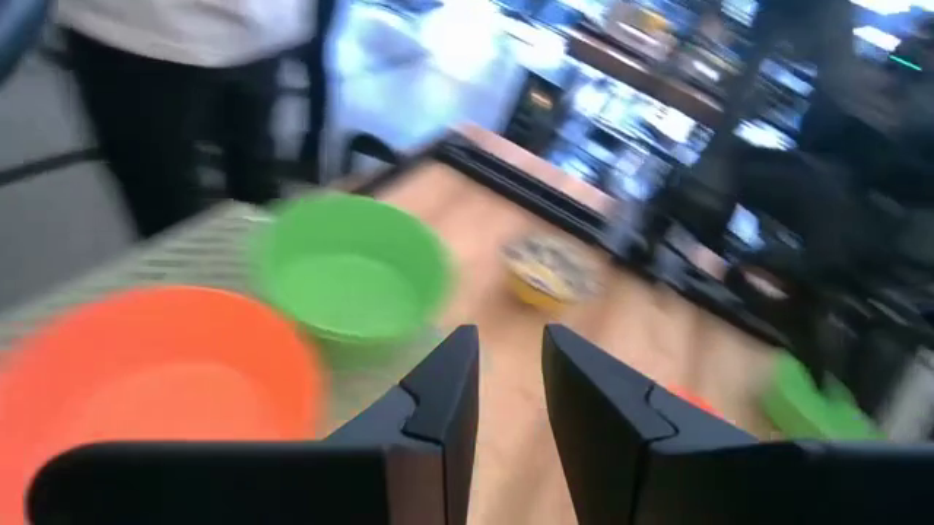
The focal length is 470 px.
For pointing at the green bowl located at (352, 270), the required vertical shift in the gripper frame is down.
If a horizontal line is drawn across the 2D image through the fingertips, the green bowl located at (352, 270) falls above it.
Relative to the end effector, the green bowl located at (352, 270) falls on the left.
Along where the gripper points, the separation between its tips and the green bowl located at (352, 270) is 211 millimeters.
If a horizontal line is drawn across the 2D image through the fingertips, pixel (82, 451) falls below it.
